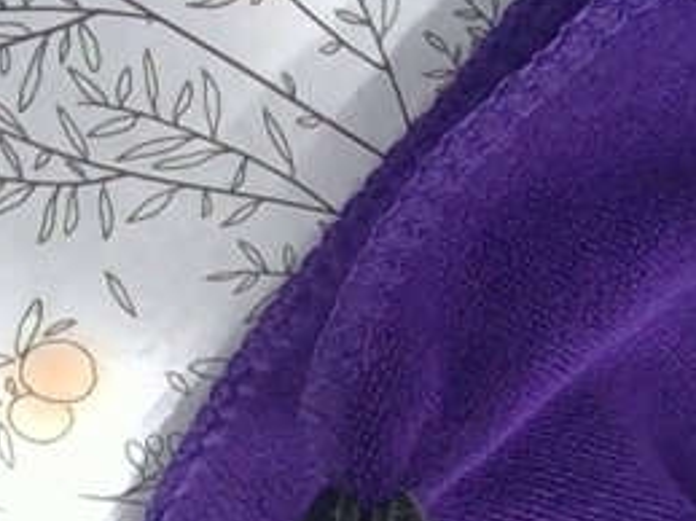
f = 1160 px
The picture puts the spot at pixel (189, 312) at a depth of 16 centimeters.
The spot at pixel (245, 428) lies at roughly 16 centimeters from the camera.
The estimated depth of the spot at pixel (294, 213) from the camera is 15 centimeters.
